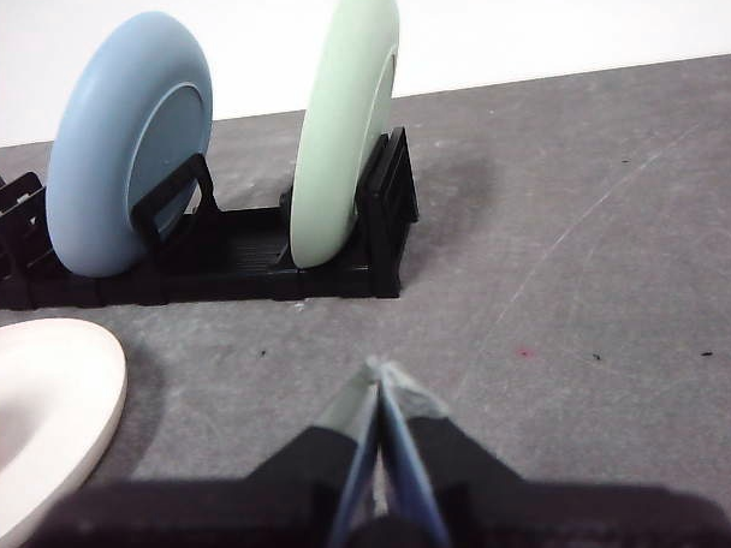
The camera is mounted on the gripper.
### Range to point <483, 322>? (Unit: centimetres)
32.6 centimetres.

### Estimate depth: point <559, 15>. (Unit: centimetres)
67.4 centimetres.

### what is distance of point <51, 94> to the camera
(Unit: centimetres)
86.9 centimetres.

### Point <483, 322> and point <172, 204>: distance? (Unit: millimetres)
262 millimetres.

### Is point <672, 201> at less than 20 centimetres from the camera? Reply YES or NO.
NO.

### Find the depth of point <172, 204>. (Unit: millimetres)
434 millimetres.

